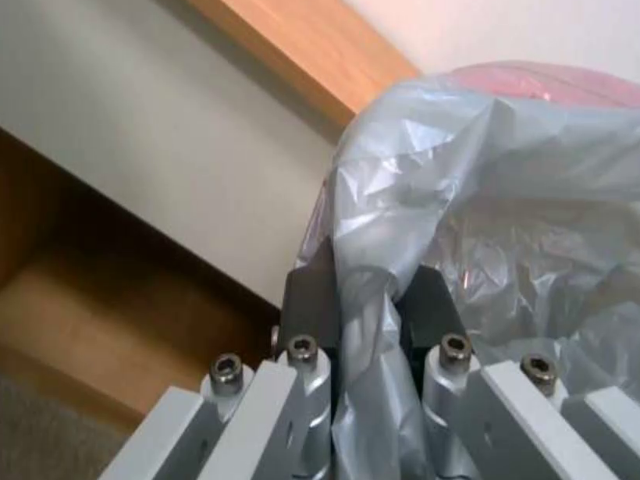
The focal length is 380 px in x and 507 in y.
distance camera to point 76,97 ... 28 cm.
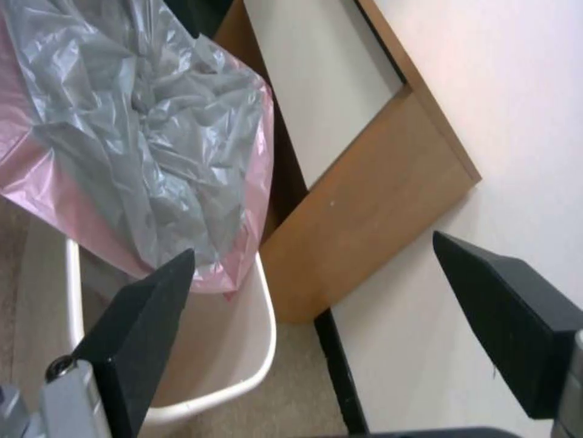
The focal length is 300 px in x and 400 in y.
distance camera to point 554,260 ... 46 cm.
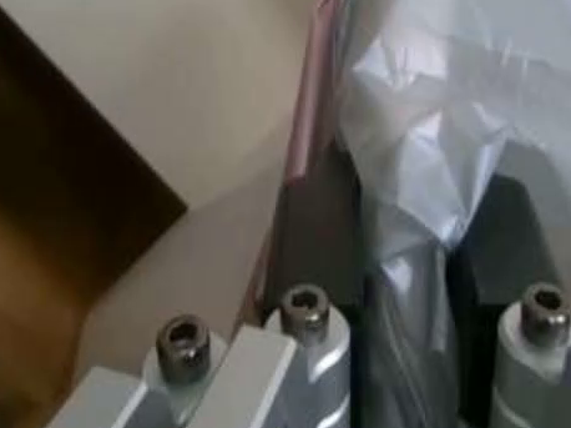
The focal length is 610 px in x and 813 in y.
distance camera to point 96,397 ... 9 cm.
